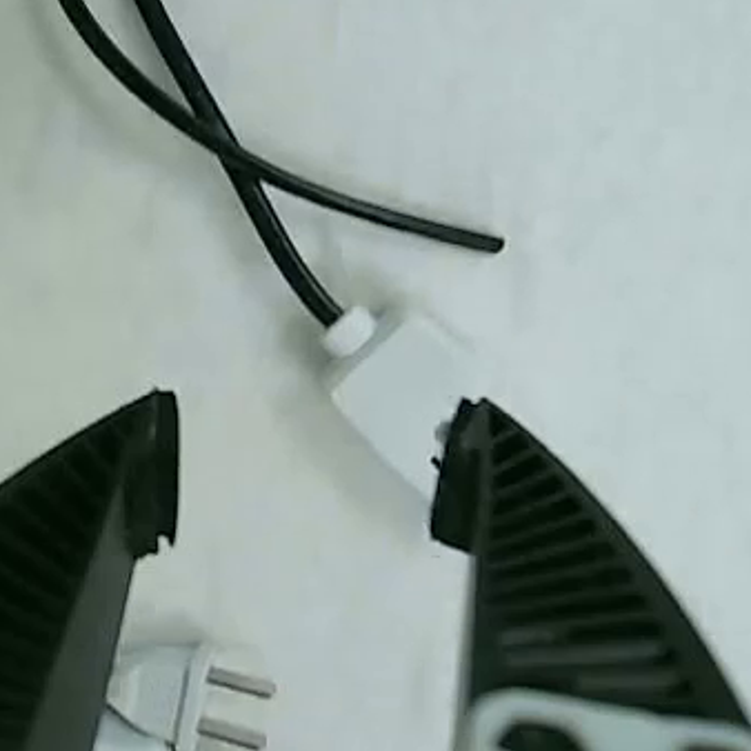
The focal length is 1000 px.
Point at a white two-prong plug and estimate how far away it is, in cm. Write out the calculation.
Pixel: (189, 696)
Edge pixels: (158, 738), (237, 654)
Size in pixels = √((237 - 158)² + (738 - 654)²) = 115 px
True size ≈ 2.5 cm
Distance from the camera = focal length · true size / size in pixels = 1000 · 2.5 / 115 = 21.7 cm
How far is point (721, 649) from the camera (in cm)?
22.3
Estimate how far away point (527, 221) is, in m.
0.214
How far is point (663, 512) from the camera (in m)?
0.220
